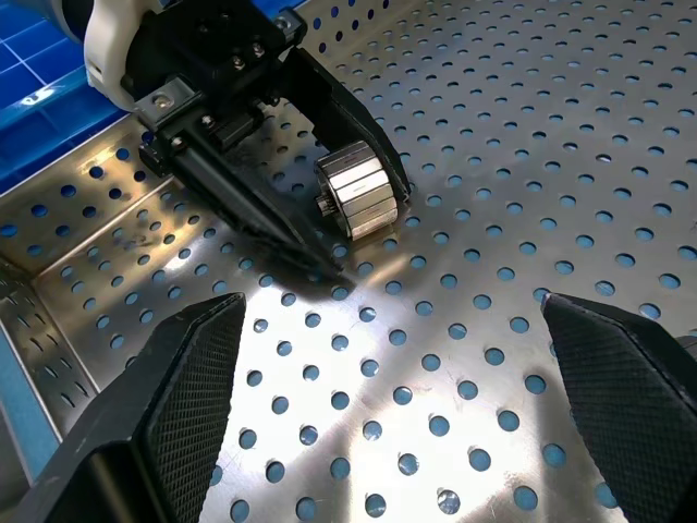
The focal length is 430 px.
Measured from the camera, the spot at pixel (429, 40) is 265 millimeters away.
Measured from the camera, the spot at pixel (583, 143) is 192 millimeters away.
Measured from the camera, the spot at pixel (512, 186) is 187 millimeters away.
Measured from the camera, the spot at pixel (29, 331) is 169 millimeters away.
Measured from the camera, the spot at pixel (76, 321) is 189 millimeters away.
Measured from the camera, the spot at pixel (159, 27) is 145 millimeters away.
